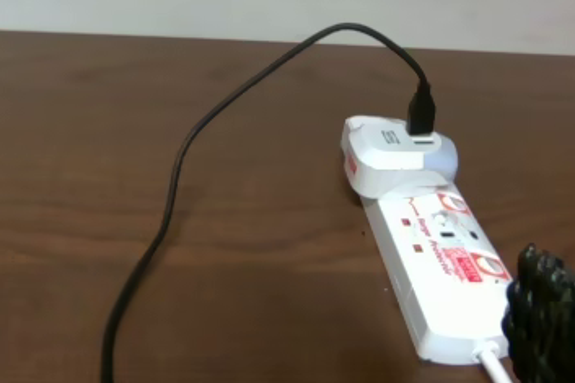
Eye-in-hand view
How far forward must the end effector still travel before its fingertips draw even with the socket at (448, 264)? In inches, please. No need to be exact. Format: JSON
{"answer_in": 6}

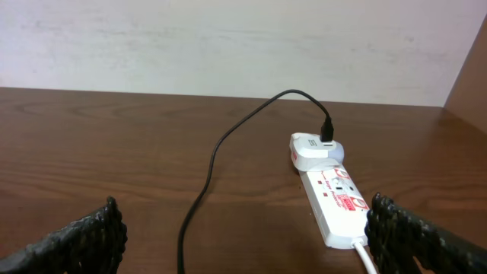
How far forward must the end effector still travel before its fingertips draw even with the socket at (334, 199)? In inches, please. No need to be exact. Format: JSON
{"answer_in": 6}

